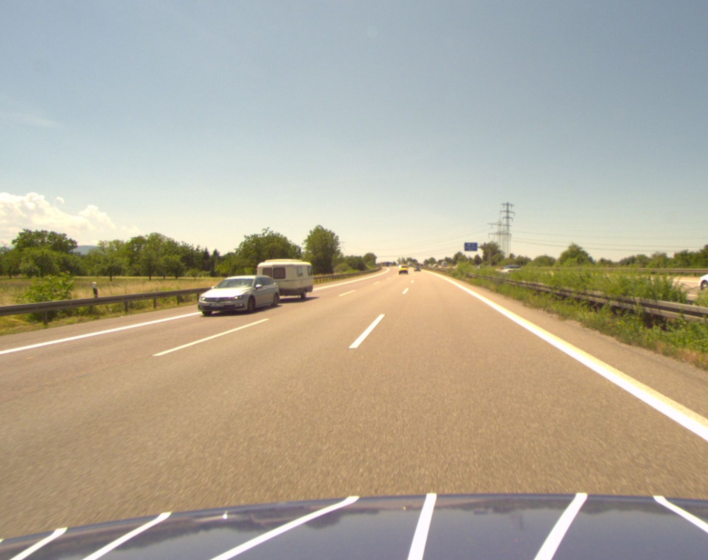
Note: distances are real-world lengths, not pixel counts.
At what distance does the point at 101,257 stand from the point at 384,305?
76.3 m

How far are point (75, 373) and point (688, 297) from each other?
11737mm

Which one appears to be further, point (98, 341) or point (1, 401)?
point (98, 341)

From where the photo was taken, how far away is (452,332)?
10.6m

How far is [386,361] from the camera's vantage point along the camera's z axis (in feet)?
25.6

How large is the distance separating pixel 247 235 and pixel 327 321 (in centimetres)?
5984

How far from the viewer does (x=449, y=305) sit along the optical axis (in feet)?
58.3

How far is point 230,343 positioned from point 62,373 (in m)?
3.17

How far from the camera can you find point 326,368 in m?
7.69

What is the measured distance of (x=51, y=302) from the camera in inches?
780

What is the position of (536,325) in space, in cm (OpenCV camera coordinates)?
(481, 119, 1085)

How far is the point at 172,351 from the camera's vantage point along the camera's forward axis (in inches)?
413

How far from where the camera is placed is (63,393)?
7401 millimetres

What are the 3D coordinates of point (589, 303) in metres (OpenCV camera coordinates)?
(6.97, 0.71, 12.01)

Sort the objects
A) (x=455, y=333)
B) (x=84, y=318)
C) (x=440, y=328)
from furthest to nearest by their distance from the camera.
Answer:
(x=84, y=318) → (x=440, y=328) → (x=455, y=333)

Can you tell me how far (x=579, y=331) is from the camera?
975cm

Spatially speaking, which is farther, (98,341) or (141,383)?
(98,341)

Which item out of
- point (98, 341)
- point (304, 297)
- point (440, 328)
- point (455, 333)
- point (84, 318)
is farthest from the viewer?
point (304, 297)

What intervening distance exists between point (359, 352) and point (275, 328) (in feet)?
16.2

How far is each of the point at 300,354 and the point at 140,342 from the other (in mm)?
5241

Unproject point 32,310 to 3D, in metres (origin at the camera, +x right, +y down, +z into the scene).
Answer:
(-9.83, 0.94, 16.12)

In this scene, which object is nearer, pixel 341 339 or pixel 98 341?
pixel 341 339

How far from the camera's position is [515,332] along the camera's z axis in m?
10.0
